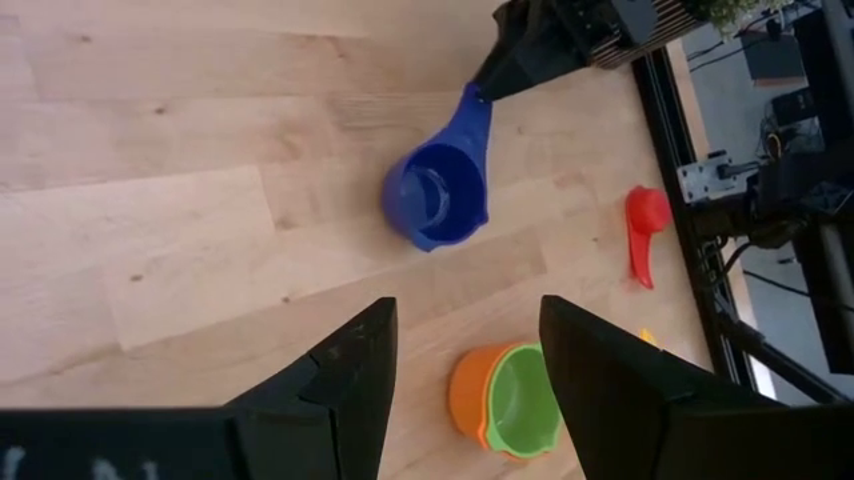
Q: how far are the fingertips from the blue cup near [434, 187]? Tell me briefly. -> From the end effector fingertips to the blue cup near [434, 187] it is 242 millimeters.
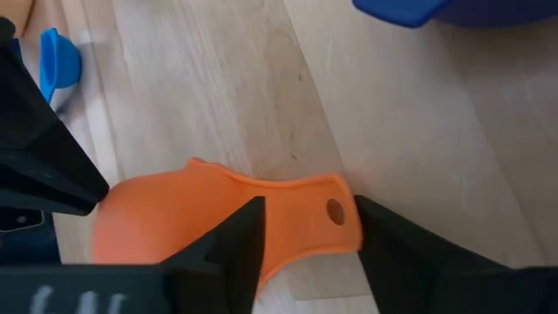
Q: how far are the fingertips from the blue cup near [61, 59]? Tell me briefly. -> From the end effector fingertips to the blue cup near [61, 59] it is 270 millimeters.
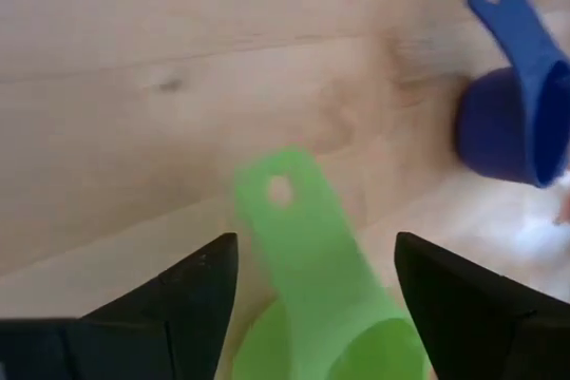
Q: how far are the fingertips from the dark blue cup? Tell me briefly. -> From the end effector fingertips to the dark blue cup it is 148 millimeters.
